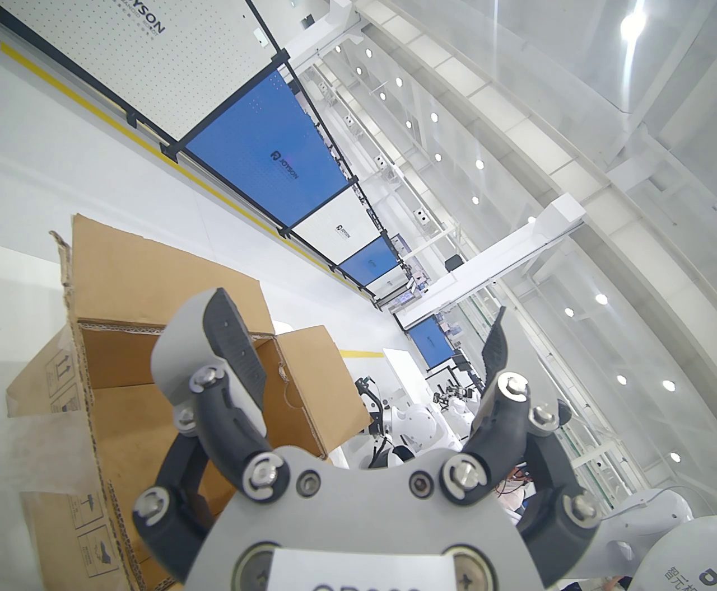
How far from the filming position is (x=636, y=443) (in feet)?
17.47

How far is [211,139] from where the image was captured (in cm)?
206.6

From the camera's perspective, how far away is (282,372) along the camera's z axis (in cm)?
48.2

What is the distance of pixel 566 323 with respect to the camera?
630.7 centimetres

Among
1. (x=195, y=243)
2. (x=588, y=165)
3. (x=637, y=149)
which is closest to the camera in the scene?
(x=195, y=243)

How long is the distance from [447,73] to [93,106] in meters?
6.01

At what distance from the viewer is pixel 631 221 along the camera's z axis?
410.9cm

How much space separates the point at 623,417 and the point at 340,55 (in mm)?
11467

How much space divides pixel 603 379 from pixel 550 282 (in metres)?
2.55

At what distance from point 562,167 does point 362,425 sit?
584.2 centimetres

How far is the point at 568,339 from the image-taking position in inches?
250.34

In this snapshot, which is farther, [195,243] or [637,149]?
[637,149]

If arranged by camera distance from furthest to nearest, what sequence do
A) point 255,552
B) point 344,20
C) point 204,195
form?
1. point 344,20
2. point 204,195
3. point 255,552

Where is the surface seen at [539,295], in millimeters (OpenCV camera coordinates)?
(4423, -18, 6735)

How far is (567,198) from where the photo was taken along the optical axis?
14.179 feet

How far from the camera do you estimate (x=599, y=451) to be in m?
5.62

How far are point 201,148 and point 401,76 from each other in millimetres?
6493

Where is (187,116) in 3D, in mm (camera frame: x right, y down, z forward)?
(-1302, -1309, 1851)

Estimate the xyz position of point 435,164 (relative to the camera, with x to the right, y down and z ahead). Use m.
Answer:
(1.867, -3.538, 7.137)

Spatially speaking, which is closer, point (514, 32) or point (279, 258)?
point (279, 258)

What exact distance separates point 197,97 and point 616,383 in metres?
8.58

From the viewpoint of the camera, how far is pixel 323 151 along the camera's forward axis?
2.65 m

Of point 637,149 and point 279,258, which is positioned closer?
point 279,258
